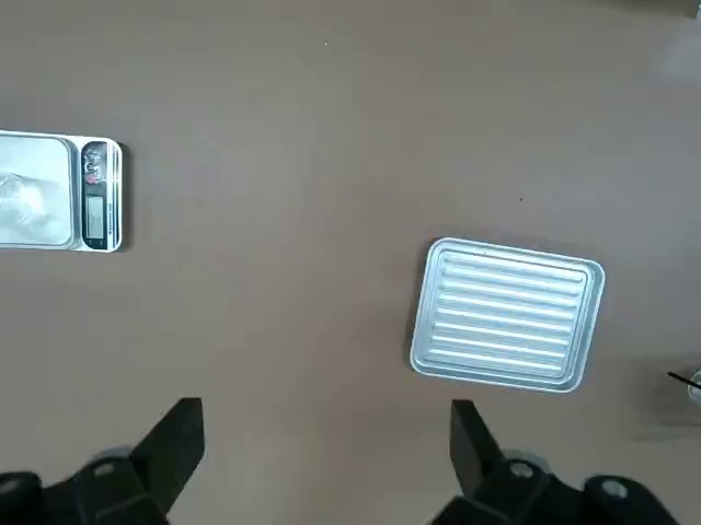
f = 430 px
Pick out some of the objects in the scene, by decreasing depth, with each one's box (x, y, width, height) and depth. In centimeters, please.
clear plastic tray: [411, 238, 194, 155], 60.9 cm
silver digital scale: [0, 131, 123, 122], 55.0 cm

